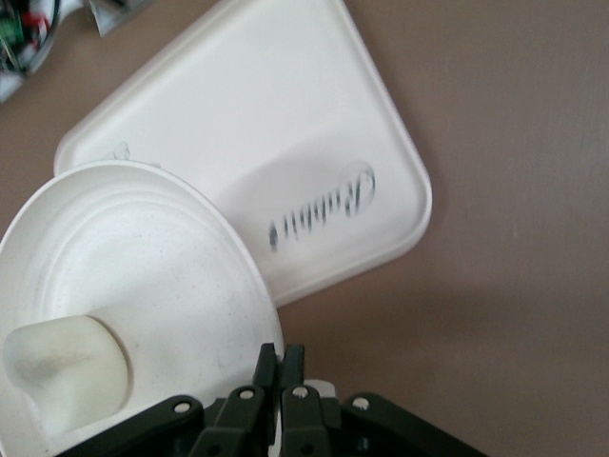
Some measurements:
Work out how far the point at 430,71 is from the camera's viewpoint. Around 21.6 cm.
Estimate the true distance between the point at 573,104 and the point at 73,150. Around 39.1 cm.
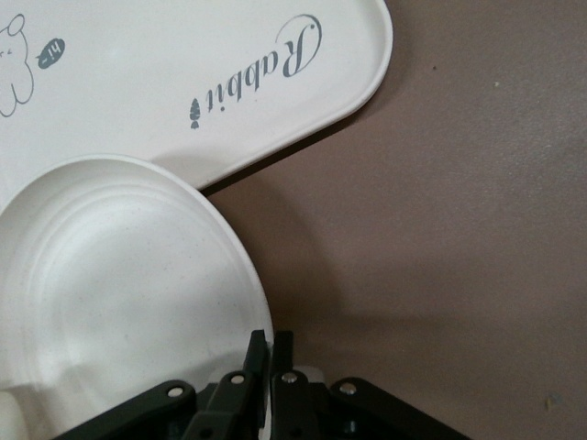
Work out how far the point at 364,88 is from the camera's viewpoint. Around 15.7 cm.
Estimate the true distance between the point at 364,88 and the point at 84,351. Around 19.9 cm.
